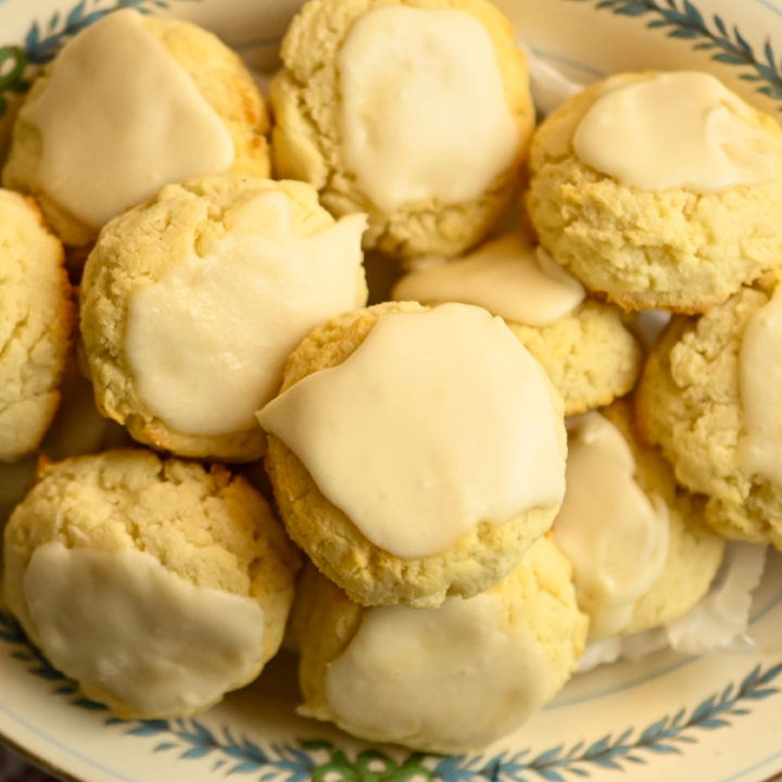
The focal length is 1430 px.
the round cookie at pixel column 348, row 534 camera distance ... 26.2 cm
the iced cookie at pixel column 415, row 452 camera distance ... 26.2 cm
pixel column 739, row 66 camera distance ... 31.8 cm
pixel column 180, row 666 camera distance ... 29.2 cm
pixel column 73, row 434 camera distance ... 31.0 cm
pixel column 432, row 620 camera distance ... 29.2 cm
